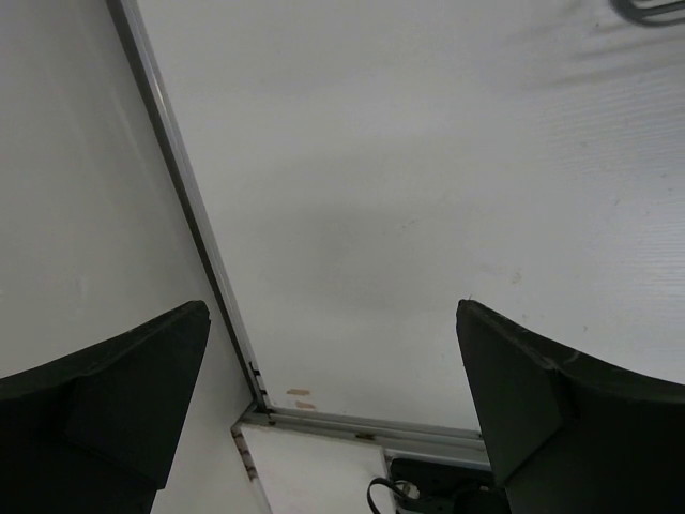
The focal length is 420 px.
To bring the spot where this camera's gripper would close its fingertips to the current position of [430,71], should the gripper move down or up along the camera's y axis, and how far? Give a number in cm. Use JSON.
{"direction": "up", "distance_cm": 15.1}

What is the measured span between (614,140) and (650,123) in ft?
0.065

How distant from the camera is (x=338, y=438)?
47.2 cm

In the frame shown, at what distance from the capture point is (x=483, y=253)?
33.0 cm

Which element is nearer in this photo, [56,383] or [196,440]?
[56,383]

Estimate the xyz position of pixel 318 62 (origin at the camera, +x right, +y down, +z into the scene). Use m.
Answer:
(-0.021, -0.153, 0.319)

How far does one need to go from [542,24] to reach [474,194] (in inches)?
4.52

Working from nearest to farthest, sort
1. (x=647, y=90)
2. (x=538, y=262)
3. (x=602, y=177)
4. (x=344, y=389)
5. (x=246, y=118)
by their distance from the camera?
(x=647, y=90), (x=602, y=177), (x=538, y=262), (x=246, y=118), (x=344, y=389)

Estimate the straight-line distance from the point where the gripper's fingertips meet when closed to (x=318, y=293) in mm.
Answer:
260

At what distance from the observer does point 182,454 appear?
477 millimetres

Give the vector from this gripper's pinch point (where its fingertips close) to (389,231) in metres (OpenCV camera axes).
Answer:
(0.043, -0.042, 0.204)

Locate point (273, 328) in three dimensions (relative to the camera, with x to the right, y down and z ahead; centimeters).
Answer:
(-7.7, 7.0, 44.9)

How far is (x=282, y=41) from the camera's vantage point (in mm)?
323

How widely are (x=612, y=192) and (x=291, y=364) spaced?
0.340 m

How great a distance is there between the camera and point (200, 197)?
425mm

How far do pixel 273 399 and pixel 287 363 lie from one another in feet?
0.212

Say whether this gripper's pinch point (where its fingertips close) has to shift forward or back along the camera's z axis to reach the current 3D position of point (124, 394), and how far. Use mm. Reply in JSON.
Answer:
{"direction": "back", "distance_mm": 54}

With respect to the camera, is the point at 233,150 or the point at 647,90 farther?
the point at 233,150

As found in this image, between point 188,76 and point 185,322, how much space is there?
1.021ft

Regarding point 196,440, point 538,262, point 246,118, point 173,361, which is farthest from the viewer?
point 196,440

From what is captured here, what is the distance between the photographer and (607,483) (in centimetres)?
6.7

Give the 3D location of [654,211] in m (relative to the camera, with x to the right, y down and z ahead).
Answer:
(0.204, -0.034, 0.274)

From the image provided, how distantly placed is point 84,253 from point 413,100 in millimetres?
324

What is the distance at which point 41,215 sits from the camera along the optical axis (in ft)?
1.166

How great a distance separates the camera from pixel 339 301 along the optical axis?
402mm

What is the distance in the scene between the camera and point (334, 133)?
1.104ft
